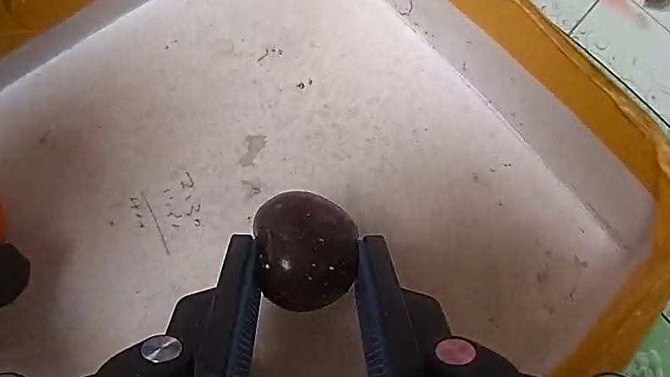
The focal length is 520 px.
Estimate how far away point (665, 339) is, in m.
0.13
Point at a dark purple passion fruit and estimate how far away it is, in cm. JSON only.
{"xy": [306, 259], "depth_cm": 11.0}
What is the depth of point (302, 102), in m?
0.17
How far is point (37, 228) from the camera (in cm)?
14.8
